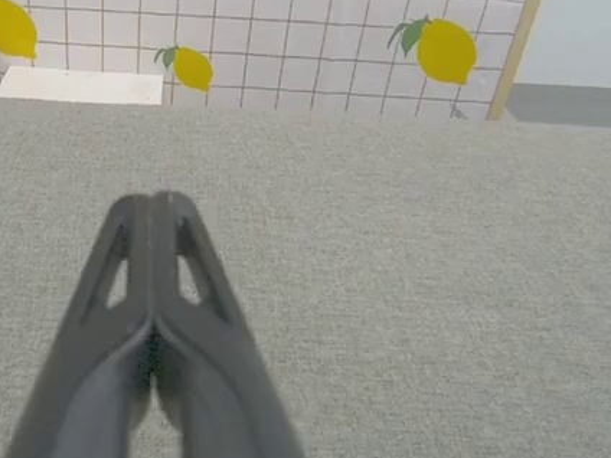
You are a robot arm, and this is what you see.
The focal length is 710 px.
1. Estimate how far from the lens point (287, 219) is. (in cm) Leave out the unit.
35.9
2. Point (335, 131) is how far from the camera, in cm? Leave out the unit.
45.2
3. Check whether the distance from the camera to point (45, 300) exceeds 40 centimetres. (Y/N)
N
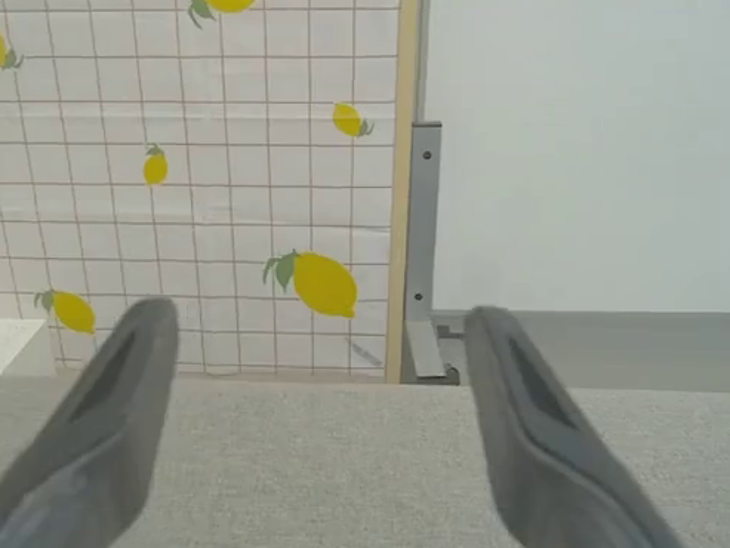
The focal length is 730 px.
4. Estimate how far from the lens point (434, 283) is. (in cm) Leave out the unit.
108.6
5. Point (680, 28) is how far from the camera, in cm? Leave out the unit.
94.2
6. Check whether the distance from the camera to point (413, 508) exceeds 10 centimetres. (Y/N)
Y
